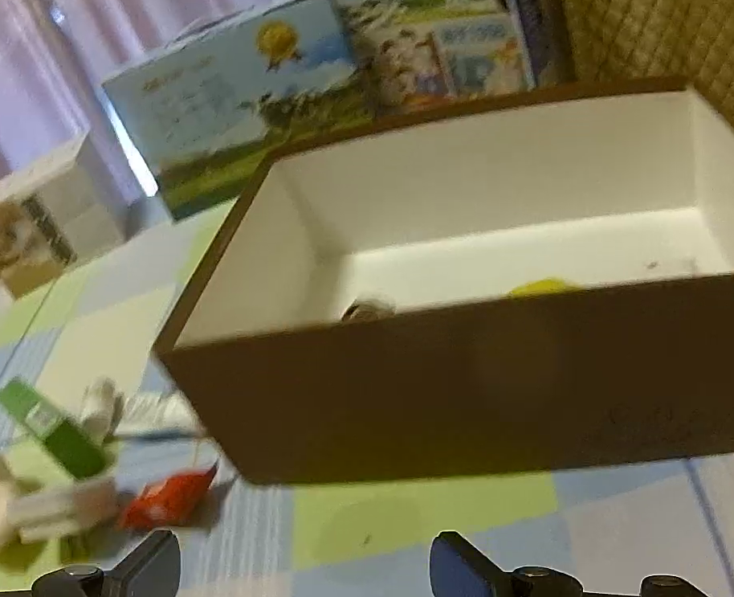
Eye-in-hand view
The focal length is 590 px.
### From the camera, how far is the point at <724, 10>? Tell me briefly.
Approximately 66.7 centimeters.

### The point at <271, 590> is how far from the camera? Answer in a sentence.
The point at <271, 590> sits about 29.5 centimeters away.

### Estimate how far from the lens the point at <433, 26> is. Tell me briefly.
64.4 centimeters from the camera.

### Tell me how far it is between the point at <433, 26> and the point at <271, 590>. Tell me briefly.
About 60.2 centimeters, straight-line.

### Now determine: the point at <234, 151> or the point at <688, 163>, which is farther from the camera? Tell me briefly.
Probably the point at <234, 151>.

